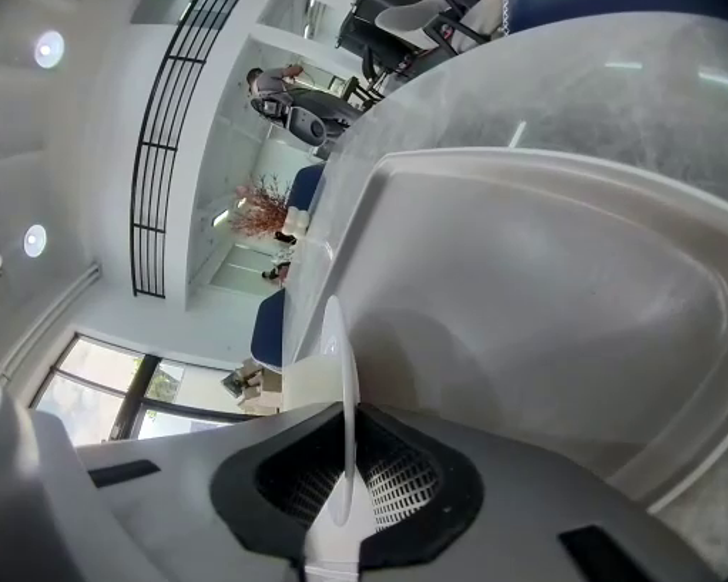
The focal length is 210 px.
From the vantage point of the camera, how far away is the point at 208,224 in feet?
12.966

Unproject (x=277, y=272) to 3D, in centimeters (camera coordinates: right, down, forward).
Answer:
(-253.4, -55.5, 599.6)

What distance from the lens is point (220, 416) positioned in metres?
2.735

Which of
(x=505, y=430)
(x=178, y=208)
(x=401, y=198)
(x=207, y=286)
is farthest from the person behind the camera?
(x=207, y=286)

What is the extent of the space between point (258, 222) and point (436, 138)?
1.982ft

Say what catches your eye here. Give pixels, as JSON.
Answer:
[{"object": "tray floor", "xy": [564, 298]}]

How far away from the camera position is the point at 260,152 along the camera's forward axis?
4.667 metres

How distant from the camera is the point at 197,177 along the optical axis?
9.089ft

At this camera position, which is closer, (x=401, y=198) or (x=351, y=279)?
(x=401, y=198)

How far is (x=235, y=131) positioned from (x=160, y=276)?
3318 mm

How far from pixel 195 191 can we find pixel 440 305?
437.3 centimetres

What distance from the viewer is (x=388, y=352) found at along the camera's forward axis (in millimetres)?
148

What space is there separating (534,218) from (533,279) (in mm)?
28

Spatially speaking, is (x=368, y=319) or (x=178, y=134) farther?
(x=178, y=134)

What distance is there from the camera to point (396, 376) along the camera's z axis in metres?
0.133

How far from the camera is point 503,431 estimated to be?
6.8 cm

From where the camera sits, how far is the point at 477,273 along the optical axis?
101mm

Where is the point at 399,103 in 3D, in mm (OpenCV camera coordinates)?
(59, -297, 278)
